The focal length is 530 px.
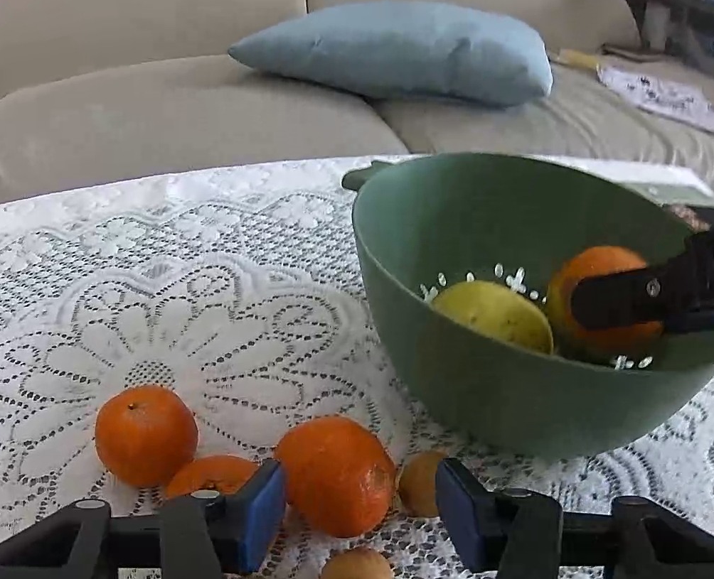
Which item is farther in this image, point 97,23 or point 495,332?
point 97,23

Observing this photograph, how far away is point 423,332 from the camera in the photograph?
0.611 feet

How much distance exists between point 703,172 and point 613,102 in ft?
0.67

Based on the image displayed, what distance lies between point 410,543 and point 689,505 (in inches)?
5.42

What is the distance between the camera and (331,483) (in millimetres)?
171

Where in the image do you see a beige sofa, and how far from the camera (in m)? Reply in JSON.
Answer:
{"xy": [144, 106], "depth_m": 0.633}

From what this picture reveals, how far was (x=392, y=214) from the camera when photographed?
276mm

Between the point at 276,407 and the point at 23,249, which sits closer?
the point at 276,407

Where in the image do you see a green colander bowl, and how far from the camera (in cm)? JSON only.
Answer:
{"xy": [500, 396], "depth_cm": 18.0}

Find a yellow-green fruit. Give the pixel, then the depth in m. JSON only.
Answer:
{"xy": [490, 314], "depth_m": 0.212}

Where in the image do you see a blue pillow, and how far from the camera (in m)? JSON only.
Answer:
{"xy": [400, 48], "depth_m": 0.663}

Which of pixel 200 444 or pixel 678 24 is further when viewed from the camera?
pixel 678 24

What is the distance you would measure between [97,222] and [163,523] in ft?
1.21

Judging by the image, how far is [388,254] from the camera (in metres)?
0.28

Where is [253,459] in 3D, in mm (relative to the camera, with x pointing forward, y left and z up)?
(218, 45, -73)

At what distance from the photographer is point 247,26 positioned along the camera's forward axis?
105.2 centimetres

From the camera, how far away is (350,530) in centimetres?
17.3

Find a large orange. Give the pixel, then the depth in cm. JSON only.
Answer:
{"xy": [336, 475], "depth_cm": 17.2}

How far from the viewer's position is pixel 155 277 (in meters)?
0.33

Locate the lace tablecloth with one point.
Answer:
(1, 333)

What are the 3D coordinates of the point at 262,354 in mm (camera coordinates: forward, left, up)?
(275, 50, -34)

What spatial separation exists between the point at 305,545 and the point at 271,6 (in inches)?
45.27

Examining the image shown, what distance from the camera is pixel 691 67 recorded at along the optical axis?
1.19 meters
